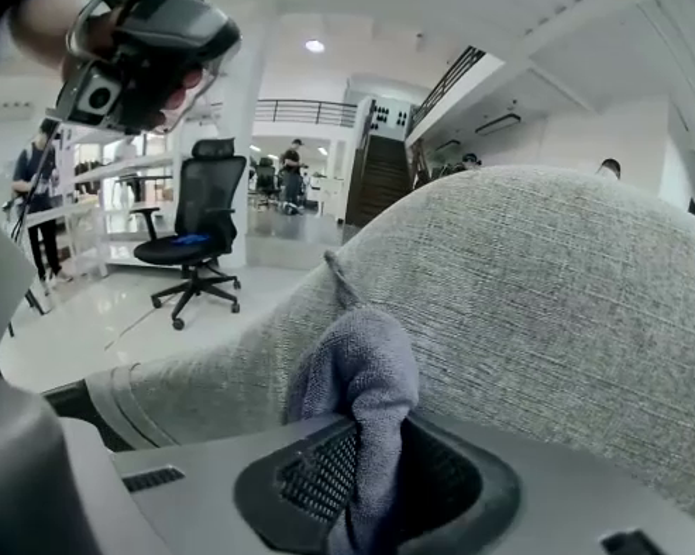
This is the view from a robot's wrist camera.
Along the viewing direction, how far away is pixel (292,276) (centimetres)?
Pixel (292,276) sits about 211.1 cm away.

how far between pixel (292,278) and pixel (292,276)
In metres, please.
~0.041 m

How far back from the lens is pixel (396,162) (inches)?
The camera is 223.9 in from pixel (396,162).

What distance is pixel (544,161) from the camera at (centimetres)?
223.9 cm or so.

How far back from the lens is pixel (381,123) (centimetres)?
The depth is 790.7 cm.

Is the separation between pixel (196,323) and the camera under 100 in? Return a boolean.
true

